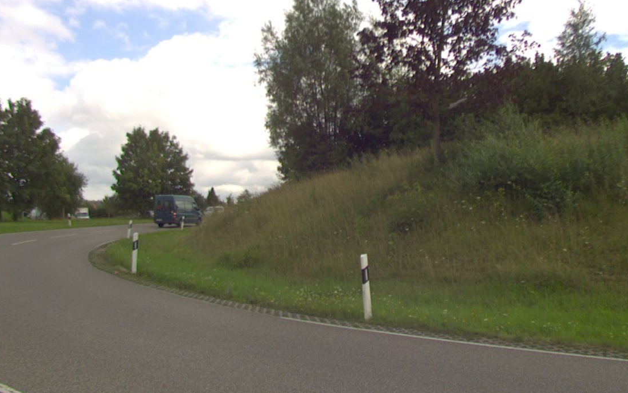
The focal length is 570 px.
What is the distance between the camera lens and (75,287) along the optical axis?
12.4m

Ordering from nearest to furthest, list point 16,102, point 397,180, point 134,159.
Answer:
point 397,180 < point 16,102 < point 134,159

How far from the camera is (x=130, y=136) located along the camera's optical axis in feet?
225

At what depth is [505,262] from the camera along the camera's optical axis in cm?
1222

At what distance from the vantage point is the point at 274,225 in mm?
19534

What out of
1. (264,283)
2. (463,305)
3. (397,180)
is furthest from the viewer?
(397,180)

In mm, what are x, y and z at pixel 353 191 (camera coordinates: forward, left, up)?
(19533, -1367, 152)

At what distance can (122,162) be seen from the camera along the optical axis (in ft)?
222

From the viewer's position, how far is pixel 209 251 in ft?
68.2

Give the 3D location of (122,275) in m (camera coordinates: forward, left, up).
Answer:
(15.35, 5.22, -2.09)

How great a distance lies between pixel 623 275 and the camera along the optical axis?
36.8 ft

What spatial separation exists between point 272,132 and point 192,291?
16.3 m

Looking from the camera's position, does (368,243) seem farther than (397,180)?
No

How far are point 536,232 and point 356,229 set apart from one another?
489 centimetres

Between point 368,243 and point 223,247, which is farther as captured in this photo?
point 223,247

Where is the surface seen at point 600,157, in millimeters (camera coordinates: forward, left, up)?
(14727, -7360, 975)

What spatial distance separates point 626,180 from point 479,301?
5651mm

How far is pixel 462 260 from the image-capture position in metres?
13.0

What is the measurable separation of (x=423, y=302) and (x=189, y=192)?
62.2 meters

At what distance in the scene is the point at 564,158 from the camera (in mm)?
14532

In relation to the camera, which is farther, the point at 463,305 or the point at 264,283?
the point at 264,283

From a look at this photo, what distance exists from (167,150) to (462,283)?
211 ft

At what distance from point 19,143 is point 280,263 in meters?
40.7
